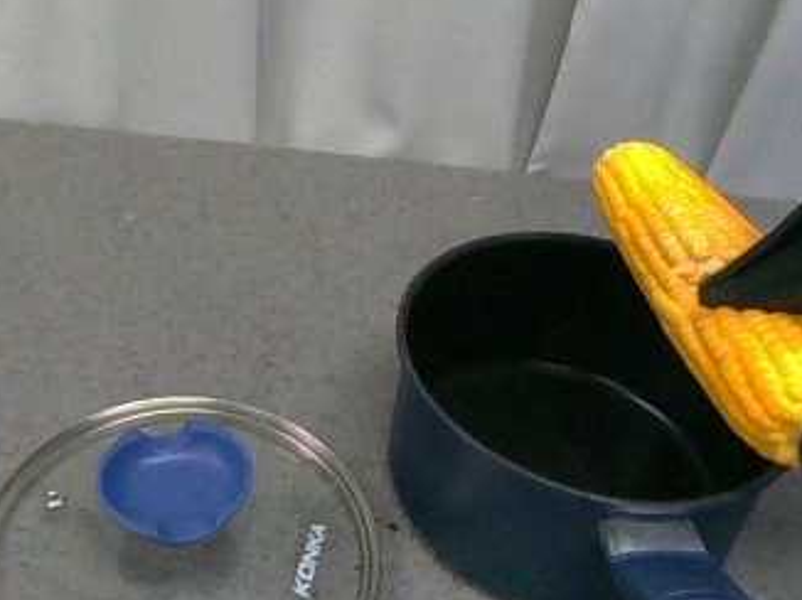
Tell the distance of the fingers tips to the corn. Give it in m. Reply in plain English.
approx 0.255 m
